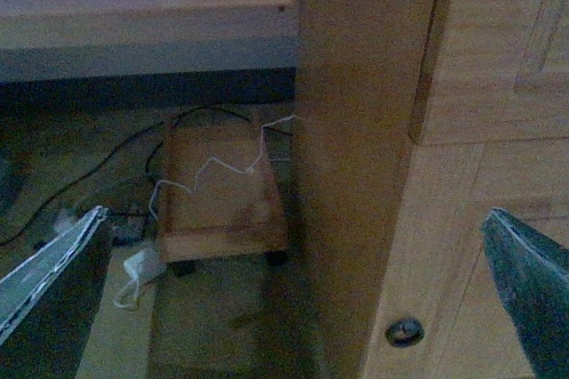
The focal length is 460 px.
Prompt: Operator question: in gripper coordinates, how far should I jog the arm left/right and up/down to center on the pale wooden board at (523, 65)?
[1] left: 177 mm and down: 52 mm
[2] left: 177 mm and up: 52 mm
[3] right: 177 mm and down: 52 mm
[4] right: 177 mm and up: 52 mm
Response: [3] right: 177 mm and down: 52 mm

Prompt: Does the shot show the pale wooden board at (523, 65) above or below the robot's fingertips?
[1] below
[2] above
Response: [2] above

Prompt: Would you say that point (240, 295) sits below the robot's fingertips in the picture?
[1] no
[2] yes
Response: [2] yes

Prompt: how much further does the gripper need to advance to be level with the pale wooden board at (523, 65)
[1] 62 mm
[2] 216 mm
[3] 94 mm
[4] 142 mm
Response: [2] 216 mm

